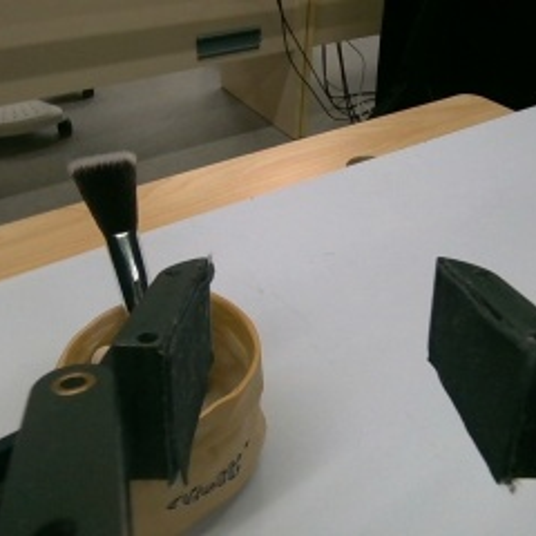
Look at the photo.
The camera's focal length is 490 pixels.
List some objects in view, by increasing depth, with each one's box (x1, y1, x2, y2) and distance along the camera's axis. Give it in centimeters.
1. black makeup brush: [69, 152, 147, 310], 18.4 cm
2. tan ceramic cup: [58, 295, 266, 536], 18.6 cm

